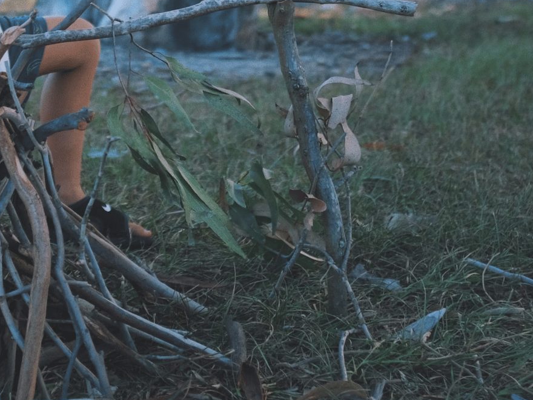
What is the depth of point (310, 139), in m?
2.13
